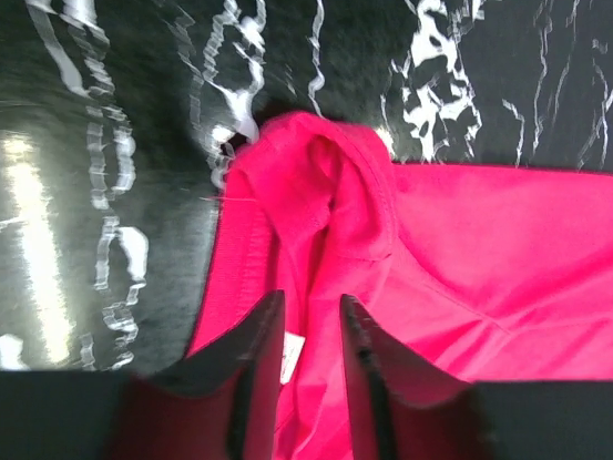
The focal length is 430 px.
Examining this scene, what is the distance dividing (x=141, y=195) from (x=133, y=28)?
0.067m

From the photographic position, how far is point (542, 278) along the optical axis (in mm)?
299

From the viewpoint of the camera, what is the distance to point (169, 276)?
0.210 metres

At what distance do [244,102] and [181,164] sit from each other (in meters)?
0.040

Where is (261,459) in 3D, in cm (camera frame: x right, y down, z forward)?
(-0.9, 4.7, 8.6)

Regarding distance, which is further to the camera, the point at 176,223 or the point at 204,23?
the point at 176,223

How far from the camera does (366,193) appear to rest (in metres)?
0.194

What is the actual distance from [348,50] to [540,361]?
292 millimetres

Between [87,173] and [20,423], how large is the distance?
0.562 feet

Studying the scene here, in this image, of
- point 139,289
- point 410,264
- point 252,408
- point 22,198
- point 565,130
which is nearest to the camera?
point 252,408

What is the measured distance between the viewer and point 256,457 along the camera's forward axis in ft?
0.263

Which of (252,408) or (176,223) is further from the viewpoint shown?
(176,223)

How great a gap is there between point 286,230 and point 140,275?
0.238 feet

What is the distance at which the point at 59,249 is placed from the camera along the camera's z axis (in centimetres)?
18.9

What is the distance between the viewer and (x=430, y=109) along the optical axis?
0.230 metres

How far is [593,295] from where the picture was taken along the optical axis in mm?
327

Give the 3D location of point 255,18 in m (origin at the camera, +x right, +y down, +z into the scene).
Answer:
(-0.022, -0.090, 0.185)

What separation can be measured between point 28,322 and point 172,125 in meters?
0.110

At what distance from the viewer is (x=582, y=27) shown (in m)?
0.247

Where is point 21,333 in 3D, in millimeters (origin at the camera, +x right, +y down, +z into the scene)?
(-129, 47, 195)

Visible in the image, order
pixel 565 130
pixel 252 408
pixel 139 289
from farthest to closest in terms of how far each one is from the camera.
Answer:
pixel 565 130, pixel 139 289, pixel 252 408

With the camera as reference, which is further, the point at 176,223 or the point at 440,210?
the point at 440,210

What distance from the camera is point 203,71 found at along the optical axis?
0.608ft
